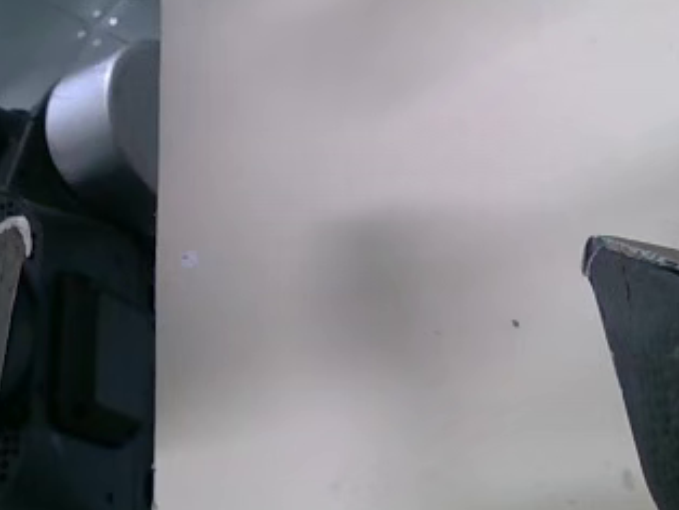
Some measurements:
Input: The surface at [329, 232] is how far from the camera? I need it in cm. Round it. Number only.
Output: 15
Input: What's the camera's distance to the surface at [504, 9]? I need it in cm. Round it. Number only.
Output: 16
Input: The surface at [327, 208] vs the surface at [591, 253], which is nearer the lens?
Output: surface at [591, 253]
